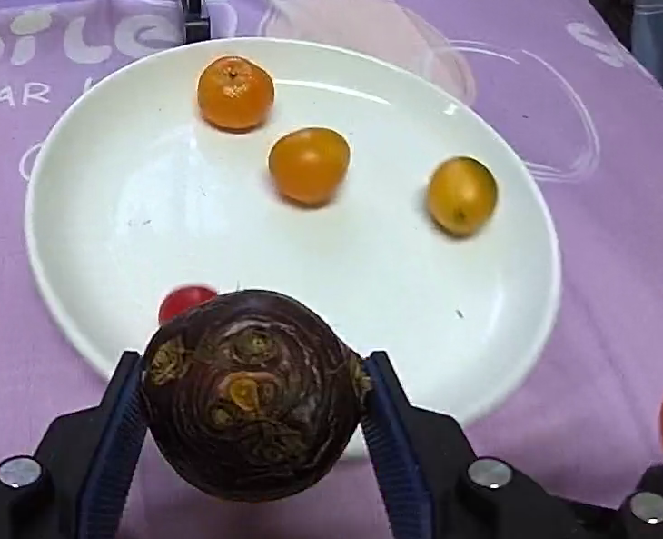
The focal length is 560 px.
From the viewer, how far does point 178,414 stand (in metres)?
0.10

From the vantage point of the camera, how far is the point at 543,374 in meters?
0.26

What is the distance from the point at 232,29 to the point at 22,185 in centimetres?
20.0

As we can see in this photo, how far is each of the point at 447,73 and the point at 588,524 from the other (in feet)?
1.14

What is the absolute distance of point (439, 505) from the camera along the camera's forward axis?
7.7 centimetres

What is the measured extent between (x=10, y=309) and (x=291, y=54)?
22.1 centimetres

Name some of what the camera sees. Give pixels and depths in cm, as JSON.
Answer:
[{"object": "mandarin", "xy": [234, 95], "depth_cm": 28.8}, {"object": "dark brown round fruit", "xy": [257, 414], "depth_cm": 10.1}, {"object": "white plate", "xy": [116, 259], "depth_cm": 23.7}]

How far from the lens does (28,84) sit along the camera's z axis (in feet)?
0.96

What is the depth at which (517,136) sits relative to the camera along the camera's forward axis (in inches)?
14.12

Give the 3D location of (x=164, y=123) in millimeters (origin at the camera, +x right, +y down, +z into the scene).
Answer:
(-91, -80, 290)

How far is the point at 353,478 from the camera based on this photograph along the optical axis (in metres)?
0.21

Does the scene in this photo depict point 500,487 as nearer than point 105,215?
Yes

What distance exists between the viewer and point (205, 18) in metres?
0.35

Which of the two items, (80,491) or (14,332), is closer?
(80,491)

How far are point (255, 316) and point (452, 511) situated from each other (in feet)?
0.18

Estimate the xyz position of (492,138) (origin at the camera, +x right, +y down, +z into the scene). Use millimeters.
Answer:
(95, -74, 311)

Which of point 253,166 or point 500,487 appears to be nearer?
point 500,487

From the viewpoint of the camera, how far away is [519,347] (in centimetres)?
22.9
